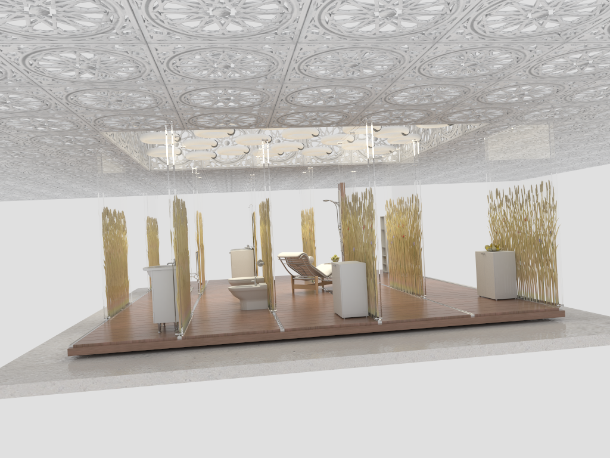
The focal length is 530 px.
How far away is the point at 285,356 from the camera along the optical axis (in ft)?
19.0

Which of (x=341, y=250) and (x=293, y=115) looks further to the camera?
(x=341, y=250)

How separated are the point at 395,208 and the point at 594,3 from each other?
5962mm

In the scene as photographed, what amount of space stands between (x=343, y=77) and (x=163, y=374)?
11.9 ft

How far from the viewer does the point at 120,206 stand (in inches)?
364

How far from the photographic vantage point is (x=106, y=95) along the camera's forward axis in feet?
19.1

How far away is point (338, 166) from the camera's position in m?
13.5

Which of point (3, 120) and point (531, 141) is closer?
point (3, 120)

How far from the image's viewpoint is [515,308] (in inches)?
285

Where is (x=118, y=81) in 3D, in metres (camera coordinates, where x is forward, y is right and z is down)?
(5.32, -1.88, -1.48)

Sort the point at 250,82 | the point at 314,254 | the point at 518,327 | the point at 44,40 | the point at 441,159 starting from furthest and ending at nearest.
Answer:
the point at 441,159, the point at 314,254, the point at 518,327, the point at 250,82, the point at 44,40

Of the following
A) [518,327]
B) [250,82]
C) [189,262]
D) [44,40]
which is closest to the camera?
[44,40]

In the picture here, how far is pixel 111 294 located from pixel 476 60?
6194mm

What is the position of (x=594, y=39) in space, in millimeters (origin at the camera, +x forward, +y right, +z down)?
(4773, 2613, -1709)

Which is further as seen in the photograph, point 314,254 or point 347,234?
point 314,254

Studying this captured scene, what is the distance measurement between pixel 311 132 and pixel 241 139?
1.42m

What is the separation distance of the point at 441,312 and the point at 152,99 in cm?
458

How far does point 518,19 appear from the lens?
4.22m

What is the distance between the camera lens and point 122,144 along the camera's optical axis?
9.43m

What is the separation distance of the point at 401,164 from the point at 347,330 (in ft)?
12.4

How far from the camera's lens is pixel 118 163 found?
9.21m

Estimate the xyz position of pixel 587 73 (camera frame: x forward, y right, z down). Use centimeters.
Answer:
(591, 316, -174)

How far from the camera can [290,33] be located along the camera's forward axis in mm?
4256
